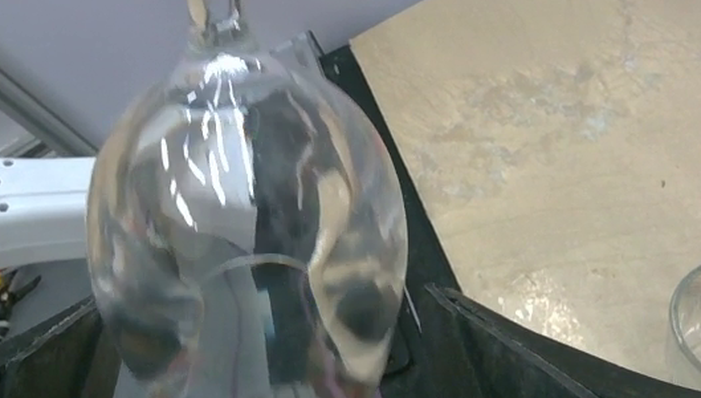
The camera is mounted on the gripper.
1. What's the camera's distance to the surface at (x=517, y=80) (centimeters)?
52.4 cm
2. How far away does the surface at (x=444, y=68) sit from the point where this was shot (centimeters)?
56.2 cm
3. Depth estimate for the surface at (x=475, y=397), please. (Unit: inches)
4.5 in
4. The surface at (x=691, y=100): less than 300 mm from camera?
No
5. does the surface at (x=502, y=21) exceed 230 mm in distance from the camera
Yes
